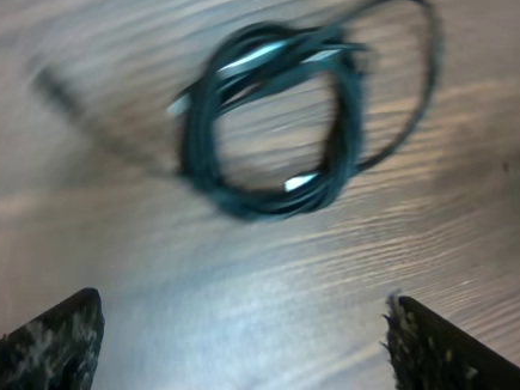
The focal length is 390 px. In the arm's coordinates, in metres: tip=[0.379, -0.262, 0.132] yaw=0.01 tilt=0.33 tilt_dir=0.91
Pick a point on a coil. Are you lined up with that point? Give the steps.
Coil: pixel (273, 127)
Spot straight below the gripper: (200, 187)
Offset right in the image: about 0.042 m
Offset up in the image: about 0.035 m
Image right, in the arm's axes = (cos(yaw), sin(yaw)) = (cos(0.01), sin(0.01)) = (1.000, 0.010)
Image up, in the arm's axes = (-sin(yaw), cos(yaw)) = (-0.010, 1.000)
Move = offset right * image right + offset up * image up = 0.042 * (1.000, 0.010) + 0.035 * (-0.010, 1.000) = (0.042, 0.035) m
New position = tip + move = (0.379, -0.262) + (0.042, 0.035) = (0.421, -0.227) m
Length of the move = sqrt(0.042^2 + 0.035^2) = 0.055 m
Lined up (within 0.02 m)? 0.055 >= 0.02, so no
